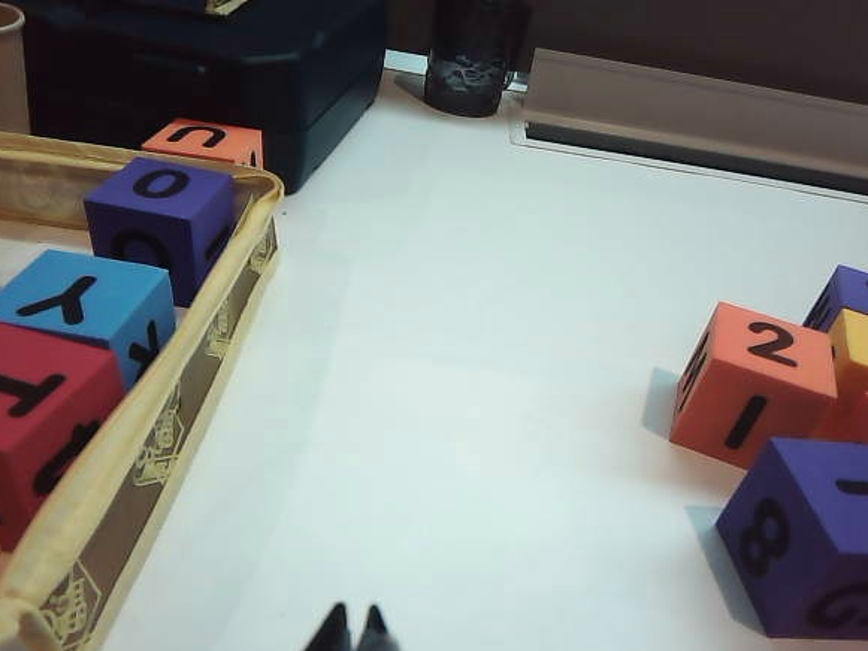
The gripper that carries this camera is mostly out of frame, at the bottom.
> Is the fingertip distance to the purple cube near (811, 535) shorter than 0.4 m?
yes
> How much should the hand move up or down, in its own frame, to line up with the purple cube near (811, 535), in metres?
The gripper should go 0.076 m down.
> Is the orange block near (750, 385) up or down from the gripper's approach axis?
You'd move down.
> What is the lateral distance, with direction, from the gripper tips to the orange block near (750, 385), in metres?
Best guess: 0.144 m to the right.
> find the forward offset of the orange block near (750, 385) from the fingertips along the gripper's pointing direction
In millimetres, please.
178 mm more.
